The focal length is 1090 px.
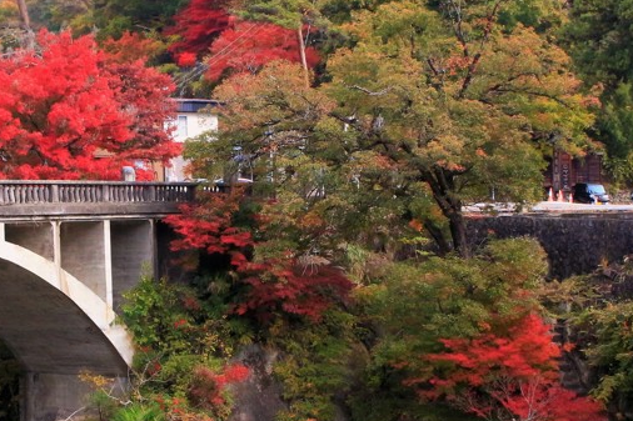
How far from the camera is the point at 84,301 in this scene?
2161cm

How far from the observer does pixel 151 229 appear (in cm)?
2366

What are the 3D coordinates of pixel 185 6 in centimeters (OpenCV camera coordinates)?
(-504, -787, 4216)

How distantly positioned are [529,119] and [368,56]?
11.5ft

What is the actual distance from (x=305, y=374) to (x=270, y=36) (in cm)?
1352

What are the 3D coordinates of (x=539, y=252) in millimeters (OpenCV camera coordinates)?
(4277, 831, 21779)

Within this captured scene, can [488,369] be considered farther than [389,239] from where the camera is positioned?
No

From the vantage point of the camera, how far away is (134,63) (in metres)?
27.8

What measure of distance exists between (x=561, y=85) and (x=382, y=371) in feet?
22.3

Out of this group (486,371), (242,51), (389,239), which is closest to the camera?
(486,371)

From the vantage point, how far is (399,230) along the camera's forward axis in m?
23.6

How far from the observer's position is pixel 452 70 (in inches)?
920

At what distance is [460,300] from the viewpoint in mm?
20601

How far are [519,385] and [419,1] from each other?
1553 cm

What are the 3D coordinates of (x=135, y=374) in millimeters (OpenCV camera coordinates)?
(-3796, 3454, 22716)

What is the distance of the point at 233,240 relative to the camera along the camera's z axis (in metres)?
22.9

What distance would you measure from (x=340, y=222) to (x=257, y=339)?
127 inches

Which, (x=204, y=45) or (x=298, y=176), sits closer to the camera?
(x=298, y=176)

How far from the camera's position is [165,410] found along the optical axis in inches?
842

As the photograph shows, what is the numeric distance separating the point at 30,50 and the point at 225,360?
41.9 ft

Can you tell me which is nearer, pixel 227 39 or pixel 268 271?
pixel 268 271

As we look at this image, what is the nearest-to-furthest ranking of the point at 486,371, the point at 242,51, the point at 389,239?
1. the point at 486,371
2. the point at 389,239
3. the point at 242,51

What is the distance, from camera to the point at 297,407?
2249 cm
